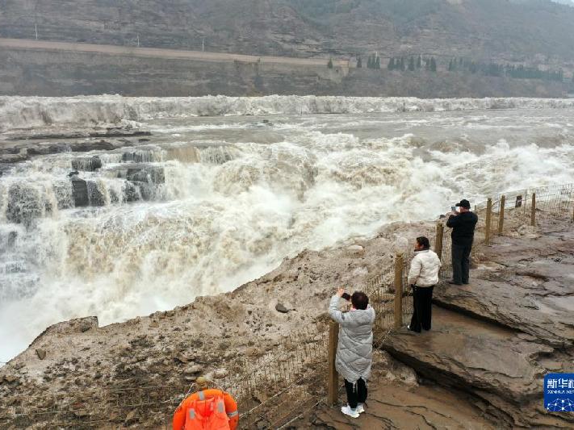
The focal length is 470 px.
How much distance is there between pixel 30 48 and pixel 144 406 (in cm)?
5678

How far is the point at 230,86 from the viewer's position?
2313 inches

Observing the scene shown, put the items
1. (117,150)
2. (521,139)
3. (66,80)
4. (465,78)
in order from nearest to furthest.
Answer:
(117,150), (521,139), (66,80), (465,78)

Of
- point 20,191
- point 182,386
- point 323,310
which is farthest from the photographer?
point 20,191

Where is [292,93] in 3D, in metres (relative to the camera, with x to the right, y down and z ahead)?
(0.74, -16.17, 62.21)

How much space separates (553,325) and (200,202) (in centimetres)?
1060

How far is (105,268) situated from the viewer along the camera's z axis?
1198cm

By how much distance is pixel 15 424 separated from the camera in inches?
204

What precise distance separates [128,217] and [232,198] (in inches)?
132

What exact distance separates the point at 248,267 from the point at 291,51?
236 feet

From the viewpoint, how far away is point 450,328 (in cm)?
552

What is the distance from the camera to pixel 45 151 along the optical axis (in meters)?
17.5

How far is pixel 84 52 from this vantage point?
53917 mm

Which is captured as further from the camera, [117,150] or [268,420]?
[117,150]

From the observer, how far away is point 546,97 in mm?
76792

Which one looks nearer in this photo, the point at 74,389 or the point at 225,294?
the point at 74,389

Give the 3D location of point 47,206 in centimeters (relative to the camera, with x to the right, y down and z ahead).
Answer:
(-711, -24, 1376)

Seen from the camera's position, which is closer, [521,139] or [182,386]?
[182,386]

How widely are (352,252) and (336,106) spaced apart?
3916 cm

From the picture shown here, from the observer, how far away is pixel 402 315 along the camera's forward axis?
576cm

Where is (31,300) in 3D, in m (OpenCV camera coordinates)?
(-6.20, 2.08, 11.28)

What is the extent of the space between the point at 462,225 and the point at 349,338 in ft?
8.68

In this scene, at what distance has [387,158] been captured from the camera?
60.1 ft
